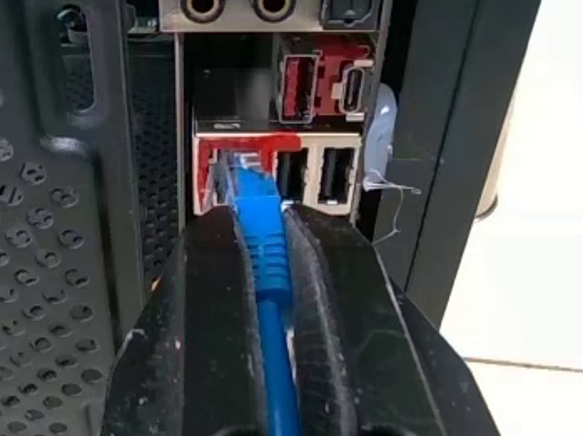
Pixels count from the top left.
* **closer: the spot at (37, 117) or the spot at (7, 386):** The spot at (37, 117).
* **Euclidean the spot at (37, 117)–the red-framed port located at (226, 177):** 3.7 cm.
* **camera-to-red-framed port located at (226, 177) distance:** 12.7 cm.
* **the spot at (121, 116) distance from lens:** 11.8 cm.
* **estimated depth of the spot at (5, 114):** 11.2 cm.
